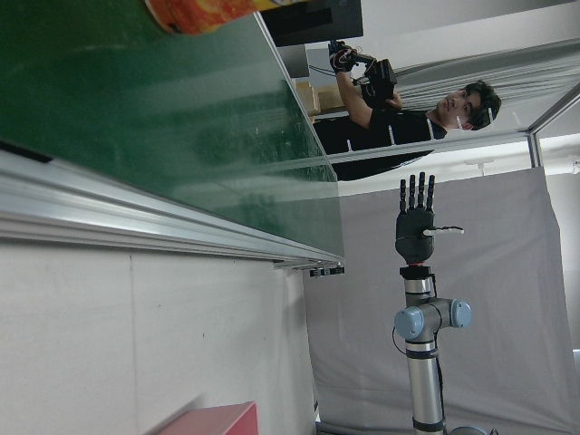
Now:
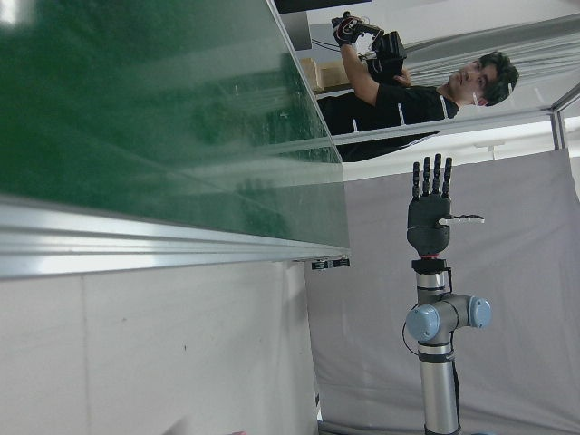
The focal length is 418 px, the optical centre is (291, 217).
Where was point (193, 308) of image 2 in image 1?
[209, 303]
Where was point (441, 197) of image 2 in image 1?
[425, 210]
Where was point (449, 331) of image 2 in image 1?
[433, 330]
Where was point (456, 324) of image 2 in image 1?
[439, 325]
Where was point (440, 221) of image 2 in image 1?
[425, 232]
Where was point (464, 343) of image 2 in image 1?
[451, 347]
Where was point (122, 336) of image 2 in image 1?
[158, 319]
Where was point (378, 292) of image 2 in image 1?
[371, 299]
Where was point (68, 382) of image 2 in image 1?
[122, 349]
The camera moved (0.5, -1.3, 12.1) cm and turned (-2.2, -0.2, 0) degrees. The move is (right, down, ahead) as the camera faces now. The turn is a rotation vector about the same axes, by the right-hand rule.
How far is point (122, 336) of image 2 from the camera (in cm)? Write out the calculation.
Match in image 1: (158, 319)
Lens distortion: small
Without the rotation = (158, 319) rotated by (2.2, 0.2, 0) degrees = (161, 302)
Shift in x = 161 − 122 = 39 px
Pixels from centre = 161 − 291 = -130 px
Depth = (focal length × move right − pixels from centre × move ahead) ÷ shift = (418 × 0.5 − (-130) × 12.1) ÷ 39 = (209 − (-1573)) ÷ 39 = 1782 ÷ 39 = 45.7 cm
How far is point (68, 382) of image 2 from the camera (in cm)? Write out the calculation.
Match in image 1: (122, 349)
Lens distortion: small
Without the rotation = (122, 349) rotated by (2.2, 0.2, 0) degrees = (126, 331)
Shift in x = 126 − 68 = 58 px
Pixels from centre = 126 − 291 = -165 px
Depth = (focal length × move right − pixels from centre × move ahead) ÷ shift = (418 × 0.5 − (-165) × 12.1) ÷ 58 = (209 − (-1996.5)) ÷ 58 = 2205.5 ÷ 58 = 38.0 cm
